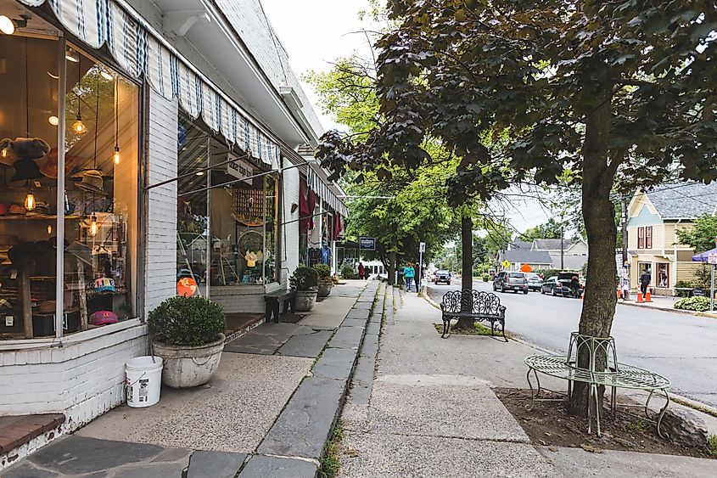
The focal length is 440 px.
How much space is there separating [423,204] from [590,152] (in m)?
6.56

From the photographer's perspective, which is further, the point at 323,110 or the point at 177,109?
the point at 323,110

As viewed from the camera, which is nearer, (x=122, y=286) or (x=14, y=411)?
(x=14, y=411)

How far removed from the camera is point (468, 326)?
401 inches

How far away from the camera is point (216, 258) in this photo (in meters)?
8.26

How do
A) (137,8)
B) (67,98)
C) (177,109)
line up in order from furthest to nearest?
(177,109) → (137,8) → (67,98)

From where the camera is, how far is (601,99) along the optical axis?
479 cm

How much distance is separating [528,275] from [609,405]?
32765 mm

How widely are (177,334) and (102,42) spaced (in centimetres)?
272

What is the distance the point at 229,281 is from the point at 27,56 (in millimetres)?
5419

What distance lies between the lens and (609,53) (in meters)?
4.03

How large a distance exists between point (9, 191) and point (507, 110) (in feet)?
17.4

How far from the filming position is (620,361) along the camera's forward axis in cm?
843

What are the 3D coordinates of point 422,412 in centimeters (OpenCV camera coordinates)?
(69, 187, 477)

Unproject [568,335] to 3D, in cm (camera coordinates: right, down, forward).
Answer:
(557, 257, 1177)

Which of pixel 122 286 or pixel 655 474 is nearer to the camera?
pixel 655 474

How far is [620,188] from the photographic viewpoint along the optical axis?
7113 mm

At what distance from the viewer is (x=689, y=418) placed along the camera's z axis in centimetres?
439

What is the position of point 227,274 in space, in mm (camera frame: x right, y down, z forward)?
(-2581, 704, 8750)

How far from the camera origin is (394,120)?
480 cm

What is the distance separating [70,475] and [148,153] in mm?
3143

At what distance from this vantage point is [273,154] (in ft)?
20.3

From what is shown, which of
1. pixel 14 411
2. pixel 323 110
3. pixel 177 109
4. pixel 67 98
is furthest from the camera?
pixel 323 110
